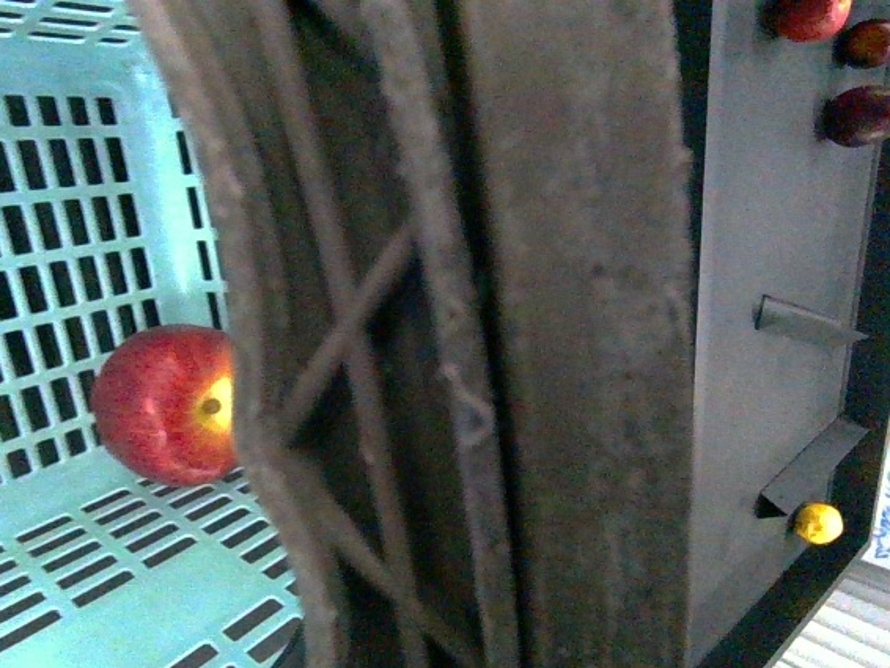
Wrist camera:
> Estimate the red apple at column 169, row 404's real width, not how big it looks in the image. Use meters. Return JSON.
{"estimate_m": 0.054}
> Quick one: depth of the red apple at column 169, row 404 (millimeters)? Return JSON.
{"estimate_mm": 264}
